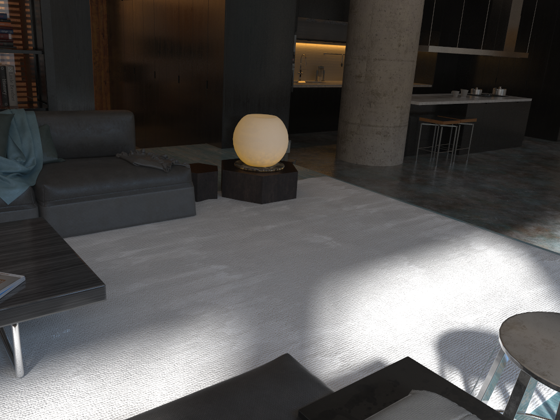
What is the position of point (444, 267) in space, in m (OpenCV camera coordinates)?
(0.99, 0.34, 3.08)

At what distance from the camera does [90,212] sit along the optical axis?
3.21 meters

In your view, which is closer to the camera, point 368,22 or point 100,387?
point 100,387

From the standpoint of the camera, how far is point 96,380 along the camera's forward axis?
189cm

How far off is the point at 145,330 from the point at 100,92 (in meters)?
7.28

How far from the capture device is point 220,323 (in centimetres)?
232

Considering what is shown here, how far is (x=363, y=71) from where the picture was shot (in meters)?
7.44

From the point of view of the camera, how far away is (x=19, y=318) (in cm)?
177

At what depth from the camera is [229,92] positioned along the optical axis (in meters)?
5.93

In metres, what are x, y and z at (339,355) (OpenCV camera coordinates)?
(0.25, 0.61, 2.14)

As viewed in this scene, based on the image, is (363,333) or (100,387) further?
(363,333)

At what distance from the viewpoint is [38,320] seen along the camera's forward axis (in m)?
2.24

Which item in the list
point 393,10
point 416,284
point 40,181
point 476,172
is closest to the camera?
point 416,284

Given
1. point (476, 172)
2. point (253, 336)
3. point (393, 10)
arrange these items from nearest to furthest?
point (253, 336) → point (393, 10) → point (476, 172)

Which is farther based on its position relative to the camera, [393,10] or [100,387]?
[393,10]

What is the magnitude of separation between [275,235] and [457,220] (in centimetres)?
151

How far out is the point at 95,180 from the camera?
321 centimetres

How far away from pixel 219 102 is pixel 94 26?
368 centimetres

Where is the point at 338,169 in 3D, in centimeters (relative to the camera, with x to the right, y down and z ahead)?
(85, -58, 739)

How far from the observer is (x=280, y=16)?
607 centimetres

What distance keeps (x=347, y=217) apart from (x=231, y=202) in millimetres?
922

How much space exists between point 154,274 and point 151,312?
1.33ft

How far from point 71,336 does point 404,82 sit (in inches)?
254
